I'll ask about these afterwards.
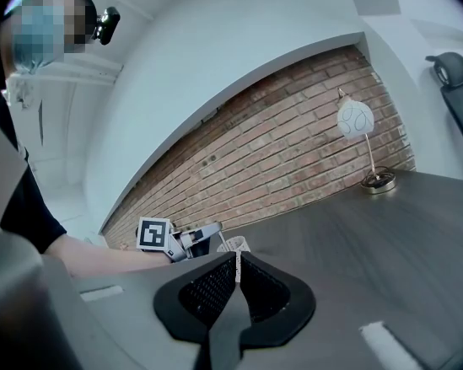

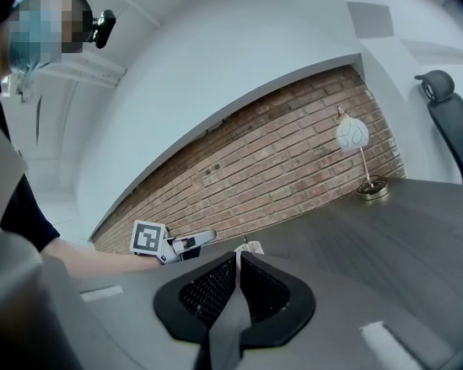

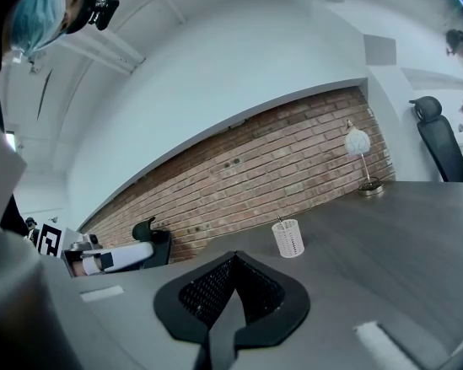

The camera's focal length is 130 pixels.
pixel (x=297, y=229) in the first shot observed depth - 41.5 cm
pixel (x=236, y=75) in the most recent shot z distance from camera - 67.7 cm
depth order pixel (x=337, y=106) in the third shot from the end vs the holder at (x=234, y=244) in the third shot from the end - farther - pixel (x=337, y=106) in the third shot from the end
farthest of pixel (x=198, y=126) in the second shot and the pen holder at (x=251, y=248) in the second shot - pixel (x=198, y=126) in the second shot
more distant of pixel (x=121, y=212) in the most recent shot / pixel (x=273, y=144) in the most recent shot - pixel (x=121, y=212) in the most recent shot
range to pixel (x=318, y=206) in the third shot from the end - 49.1 cm
